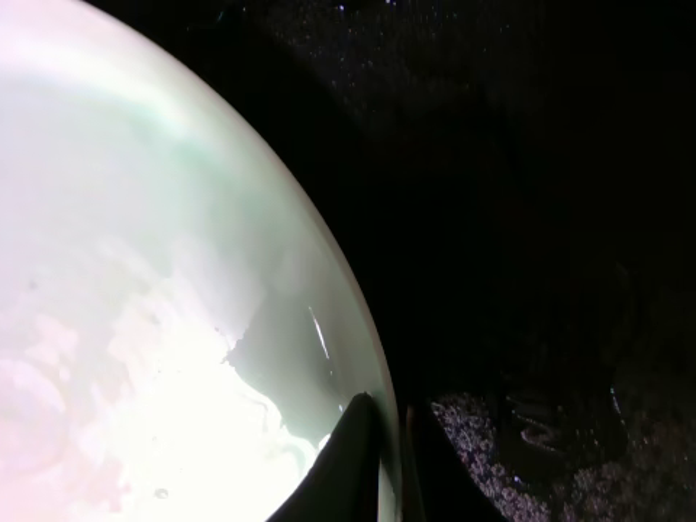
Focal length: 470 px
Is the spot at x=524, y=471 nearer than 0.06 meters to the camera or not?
No.
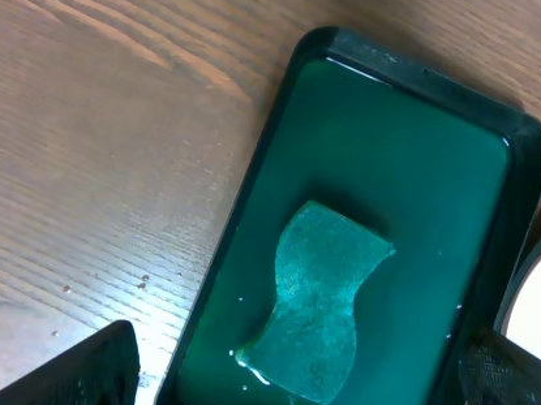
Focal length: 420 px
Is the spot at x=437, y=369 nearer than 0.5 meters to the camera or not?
Yes.
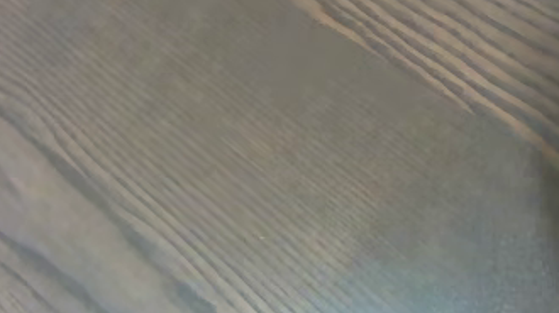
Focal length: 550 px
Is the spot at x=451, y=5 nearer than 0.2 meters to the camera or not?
No.
